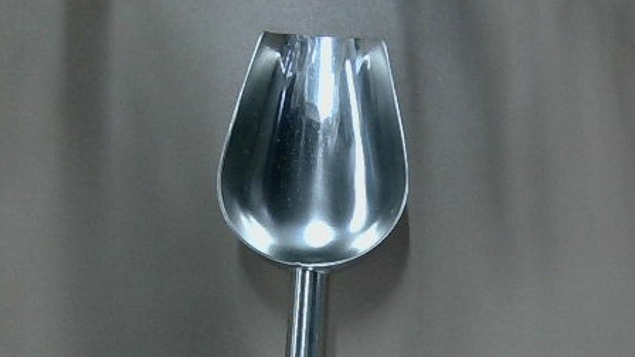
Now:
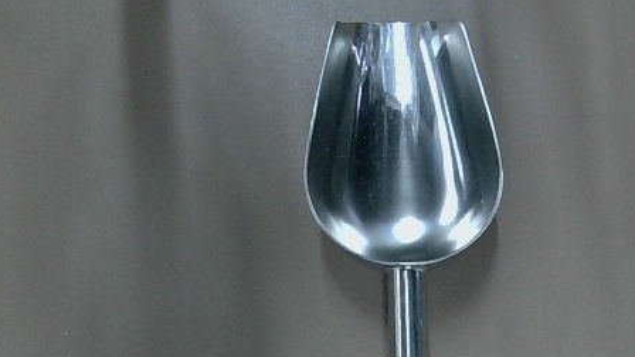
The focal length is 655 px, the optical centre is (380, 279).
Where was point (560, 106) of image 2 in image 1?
[478, 128]
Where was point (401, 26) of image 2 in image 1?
[329, 40]
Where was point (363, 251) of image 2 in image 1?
[270, 251]
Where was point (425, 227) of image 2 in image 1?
[335, 232]
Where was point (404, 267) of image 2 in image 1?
[306, 268]
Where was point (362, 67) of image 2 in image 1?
[286, 75]
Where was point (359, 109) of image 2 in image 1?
[281, 116]
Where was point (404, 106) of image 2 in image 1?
[323, 116]
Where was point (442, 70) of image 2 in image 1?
[363, 84]
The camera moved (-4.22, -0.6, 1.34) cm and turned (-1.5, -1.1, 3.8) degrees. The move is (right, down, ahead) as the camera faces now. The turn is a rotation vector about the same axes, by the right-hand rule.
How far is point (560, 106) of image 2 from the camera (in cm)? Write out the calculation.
Match in image 1: (478, 128)
Lens distortion: small
With the camera's turn undone = (478, 128) rotated by (1.5, 1.1, -3.8) degrees = (481, 103)
Parallax in x = 481 − 560 = -79 px
Pixels from centre = 481 − 380 = 101 px
Depth = (focal length × move right − pixels from centre × move ahead) / parallax = (655 × (-4.22) − 101 × 1.34) / (-79) = (-2764.1 − 135.34) / (-79) = -2899.44 / (-79) = 36.7 cm
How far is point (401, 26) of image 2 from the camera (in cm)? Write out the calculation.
Match in image 1: (329, 40)
Lens distortion: small
With the camera's turn undone = (329, 40) rotated by (1.5, 1.1, -3.8) degrees = (325, 24)
Parallax in x = 325 − 401 = -76 px
Pixels from centre = 325 − 380 = -55 px
Depth = (focal length × move right − pixels from centre × move ahead) / parallax = (655 × (-4.22) − (-55) × 1.34) / (-76) = (-2764.1 − (-73.7)) / (-76) = -2690.4 / (-76) = 35.4 cm
